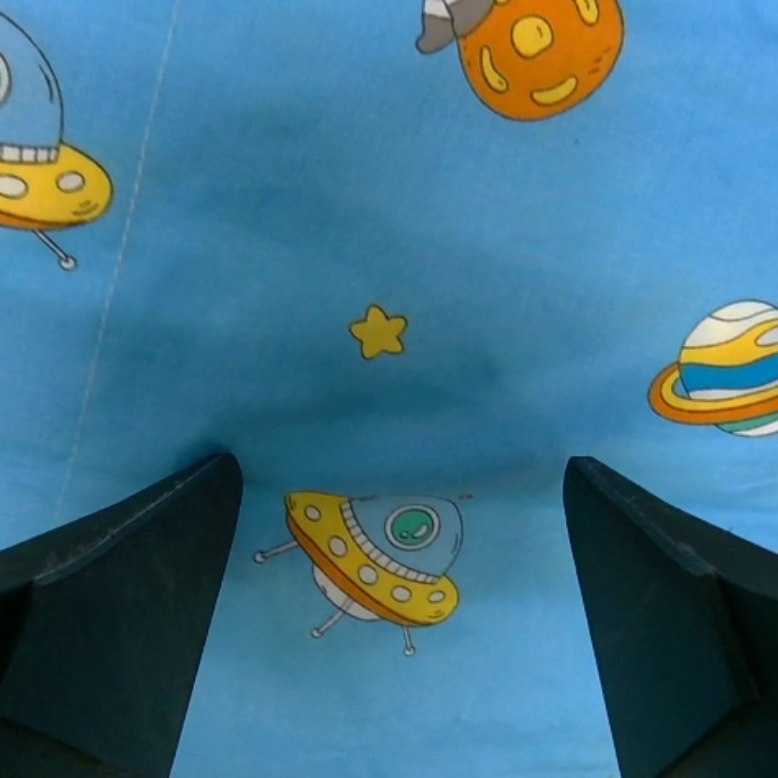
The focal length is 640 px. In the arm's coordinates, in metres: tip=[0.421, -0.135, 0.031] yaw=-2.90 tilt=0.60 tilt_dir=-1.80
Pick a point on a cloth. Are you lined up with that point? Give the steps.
Cloth: pixel (399, 237)
Where the gripper would land if it went straight down: (393, 453)
Error right in the picture ~ 0.002 m
Error up in the picture ~ 0.051 m
Picture right, in the arm's axes = (cos(yaw), sin(yaw)) = (cos(-2.90), sin(-2.90)) = (-0.971, -0.239)
Picture up, in the arm's axes = (-sin(yaw), cos(yaw)) = (0.239, -0.971)
Move = error right * picture right + error up * picture up = 0.002 * (-0.971, -0.239) + 0.051 * (0.239, -0.971) = (0.010, -0.050) m
Target = tip + move = (0.421, -0.135) + (0.010, -0.050) = (0.431, -0.185) m
Length of the move = sqrt(0.010**2 + (-0.050)**2) = 0.051 m
Lined up (within 0.02 m)? 0.051 >= 0.02, so no
